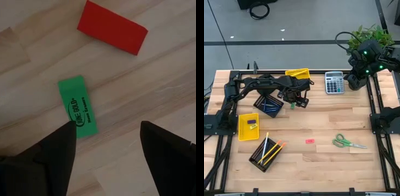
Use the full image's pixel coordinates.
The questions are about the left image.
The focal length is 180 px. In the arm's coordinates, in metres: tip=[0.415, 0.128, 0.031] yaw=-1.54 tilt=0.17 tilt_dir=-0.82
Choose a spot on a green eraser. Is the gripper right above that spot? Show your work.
Green eraser: at (77, 105)
Spot straight below the gripper: (100, 110)
Gap right in the image ~ -0.020 m
Gap up in the image ~ 0.007 m
Image right, in the arm's axes = (cos(yaw), sin(yaw)) = (cos(-1.54), sin(-1.54)) = (0.031, -1.000)
Image up, in the arm's axes = (-sin(yaw), cos(yaw)) = (1.000, 0.031)
Move = gap right * image right + gap up * image up = -0.020 * (0.031, -1.000) + 0.007 * (1.000, 0.031) = (0.006, 0.020) m
Target = tip + move = (0.415, 0.128) + (0.006, 0.020) = (0.421, 0.148) m
Length of the move = sqrt(0.006**2 + 0.020**2) = 0.021 m
Lined up (within 0.02 m)? 0.021 >= 0.02, so no
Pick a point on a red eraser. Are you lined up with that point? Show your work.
Red eraser: at (112, 27)
Spot straight below the gripper: (100, 110)
Gap right in the image ~ 0.006 m
Gap up in the image ~ 0.065 m
Image right, in the arm's axes = (cos(yaw), sin(yaw)) = (cos(-1.54), sin(-1.54)) = (0.031, -1.000)
Image up, in the arm's axes = (-sin(yaw), cos(yaw)) = (1.000, 0.031)
Move = gap right * image right + gap up * image up = 0.006 * (0.031, -1.000) + 0.065 * (1.000, 0.031) = (0.065, -0.004) m
Target = tip + move = (0.415, 0.128) + (0.065, -0.004) = (0.480, 0.124) m
Length of the move = sqrt(0.065**2 + (-0.004)**2) = 0.065 m
Lined up (within 0.02 m)? 0.065 >= 0.02, so no
